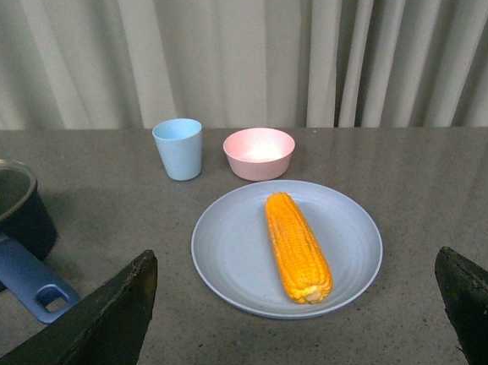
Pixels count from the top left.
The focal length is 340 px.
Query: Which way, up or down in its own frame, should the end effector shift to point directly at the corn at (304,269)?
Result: Down
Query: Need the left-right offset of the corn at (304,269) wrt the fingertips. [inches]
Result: Right: 1.1 inches
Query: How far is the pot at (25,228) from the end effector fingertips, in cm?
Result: 38.2 centimeters
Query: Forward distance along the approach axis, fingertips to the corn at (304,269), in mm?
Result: 169 millimeters
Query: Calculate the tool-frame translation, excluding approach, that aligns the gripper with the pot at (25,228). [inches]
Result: Left: 10.8 inches; down: 6.2 inches
